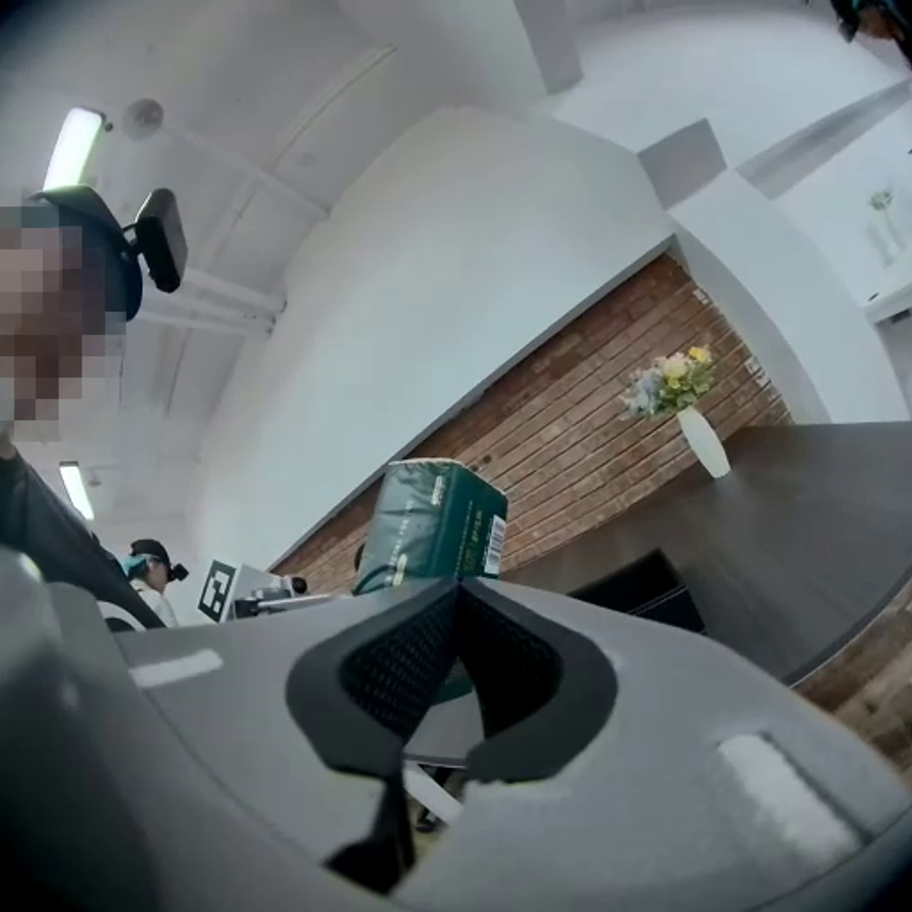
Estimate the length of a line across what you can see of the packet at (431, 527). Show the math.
True size ≈ 9.6 cm
Opposite edges: (369, 527), (504, 527)
Size in pixels = 504 - 369 = 135 px
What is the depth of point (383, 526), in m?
0.176
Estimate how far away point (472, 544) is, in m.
0.168
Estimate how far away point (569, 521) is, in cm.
96.1
